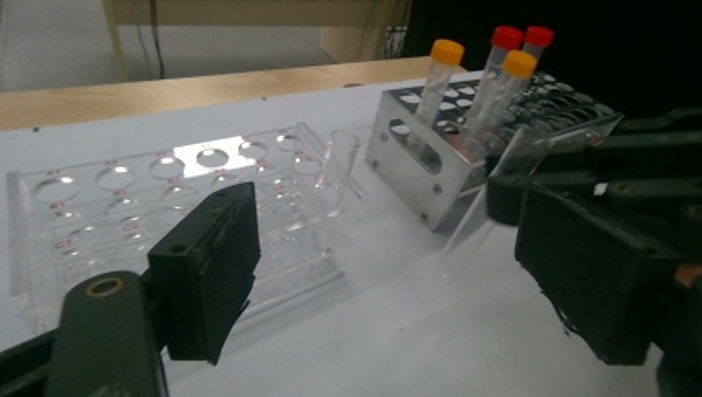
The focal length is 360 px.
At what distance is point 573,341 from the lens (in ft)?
0.799

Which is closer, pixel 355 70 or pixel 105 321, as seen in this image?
pixel 105 321

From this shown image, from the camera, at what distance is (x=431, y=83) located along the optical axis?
26.4 cm

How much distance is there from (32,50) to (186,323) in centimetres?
228.2

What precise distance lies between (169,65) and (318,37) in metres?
1.036

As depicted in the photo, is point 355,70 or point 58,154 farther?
point 355,70

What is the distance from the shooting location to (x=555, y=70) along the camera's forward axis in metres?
1.051

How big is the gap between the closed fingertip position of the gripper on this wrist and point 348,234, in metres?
0.109

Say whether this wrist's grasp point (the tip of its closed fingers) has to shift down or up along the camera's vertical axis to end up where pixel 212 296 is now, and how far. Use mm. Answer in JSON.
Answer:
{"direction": "down", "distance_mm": 18}

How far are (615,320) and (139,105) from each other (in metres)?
0.431

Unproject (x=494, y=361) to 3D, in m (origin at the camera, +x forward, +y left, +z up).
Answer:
(0.222, -0.089, -0.101)

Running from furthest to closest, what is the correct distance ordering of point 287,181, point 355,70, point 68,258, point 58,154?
1. point 355,70
2. point 58,154
3. point 287,181
4. point 68,258

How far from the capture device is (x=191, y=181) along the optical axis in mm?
187

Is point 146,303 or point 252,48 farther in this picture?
point 252,48

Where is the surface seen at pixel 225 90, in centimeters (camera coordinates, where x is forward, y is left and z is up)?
(43.3, 15.1, 13.1)

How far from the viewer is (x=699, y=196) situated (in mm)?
122

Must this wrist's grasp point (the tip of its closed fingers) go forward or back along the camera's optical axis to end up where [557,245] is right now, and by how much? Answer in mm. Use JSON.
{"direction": "back", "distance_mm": 28}

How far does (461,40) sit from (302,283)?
1.356 meters

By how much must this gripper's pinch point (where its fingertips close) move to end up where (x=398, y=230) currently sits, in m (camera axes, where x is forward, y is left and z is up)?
(0.178, -0.028, -0.024)

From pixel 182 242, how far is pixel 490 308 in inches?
9.22

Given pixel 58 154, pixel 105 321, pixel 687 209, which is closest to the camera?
pixel 105 321

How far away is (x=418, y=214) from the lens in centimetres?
30.3

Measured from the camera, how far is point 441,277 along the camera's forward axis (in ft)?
0.863

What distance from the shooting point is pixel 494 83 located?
299mm

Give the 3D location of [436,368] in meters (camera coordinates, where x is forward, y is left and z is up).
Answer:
(0.212, -0.051, -0.100)

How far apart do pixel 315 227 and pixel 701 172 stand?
0.572 feet

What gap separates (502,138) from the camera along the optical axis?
0.916 feet
